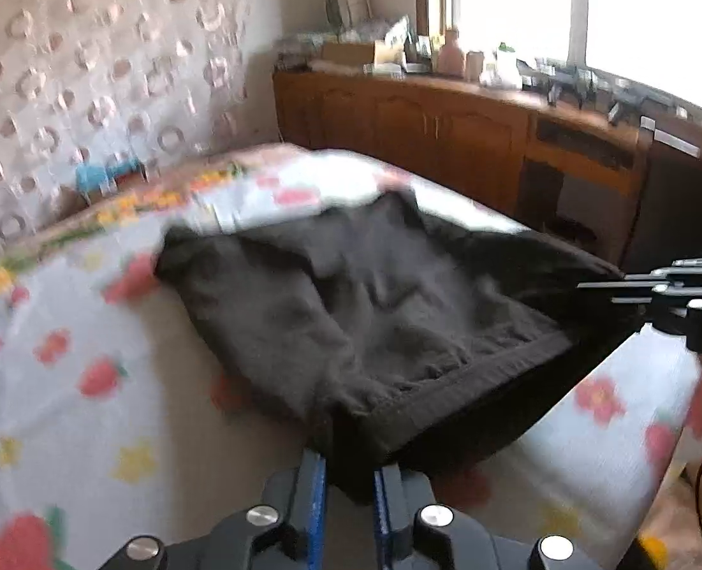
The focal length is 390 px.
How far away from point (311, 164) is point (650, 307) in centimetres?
41.8

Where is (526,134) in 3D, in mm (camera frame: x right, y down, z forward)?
(554, -498, 1106)

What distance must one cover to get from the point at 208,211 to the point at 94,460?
11.05 inches

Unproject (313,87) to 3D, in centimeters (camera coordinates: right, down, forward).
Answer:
(-18.3, -99.7, 177.7)

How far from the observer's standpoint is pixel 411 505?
7.7cm

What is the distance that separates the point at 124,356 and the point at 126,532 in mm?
123

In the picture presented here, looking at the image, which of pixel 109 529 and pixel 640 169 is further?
pixel 640 169

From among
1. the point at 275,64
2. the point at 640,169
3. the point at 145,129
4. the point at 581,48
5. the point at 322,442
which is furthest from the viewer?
the point at 275,64

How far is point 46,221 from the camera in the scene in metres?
1.48

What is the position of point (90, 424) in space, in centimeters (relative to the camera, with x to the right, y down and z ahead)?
(-15.3, 7.5, 18.0)

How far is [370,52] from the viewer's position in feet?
4.94

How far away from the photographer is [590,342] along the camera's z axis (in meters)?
0.15

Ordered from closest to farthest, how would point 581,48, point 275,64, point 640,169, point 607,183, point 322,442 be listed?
point 322,442, point 640,169, point 607,183, point 581,48, point 275,64

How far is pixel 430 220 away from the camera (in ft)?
0.99

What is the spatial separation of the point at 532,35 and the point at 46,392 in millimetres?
1897

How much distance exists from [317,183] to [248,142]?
1832mm

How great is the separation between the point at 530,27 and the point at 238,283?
1767 millimetres

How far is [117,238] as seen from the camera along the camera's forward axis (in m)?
0.36

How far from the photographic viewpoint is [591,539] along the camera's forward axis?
0.401 feet

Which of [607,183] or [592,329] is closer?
[592,329]

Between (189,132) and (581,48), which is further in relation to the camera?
(189,132)

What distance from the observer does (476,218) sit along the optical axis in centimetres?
35.3

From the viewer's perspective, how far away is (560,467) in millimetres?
155
